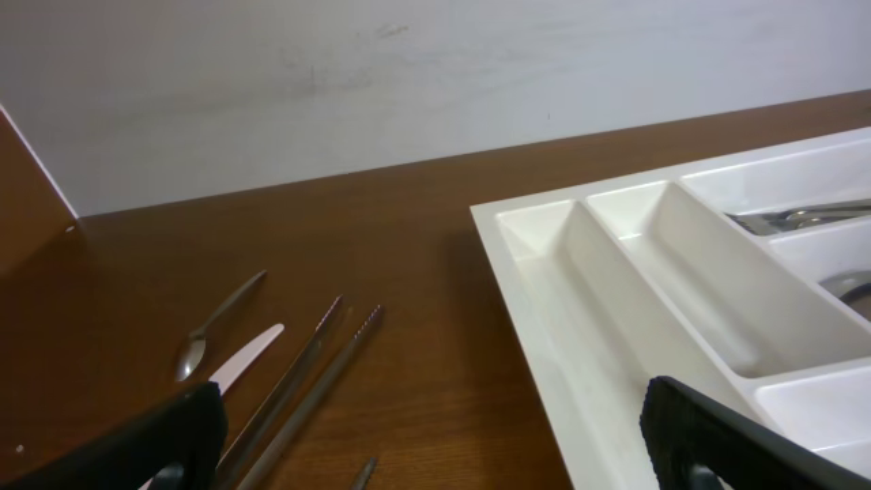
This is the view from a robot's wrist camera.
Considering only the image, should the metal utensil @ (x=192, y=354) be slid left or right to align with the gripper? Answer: Right.
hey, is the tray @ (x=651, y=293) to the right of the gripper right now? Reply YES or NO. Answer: YES.
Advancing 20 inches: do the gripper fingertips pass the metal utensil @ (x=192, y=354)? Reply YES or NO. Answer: YES.
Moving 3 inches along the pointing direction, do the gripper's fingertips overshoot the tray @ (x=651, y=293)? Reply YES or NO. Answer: NO.
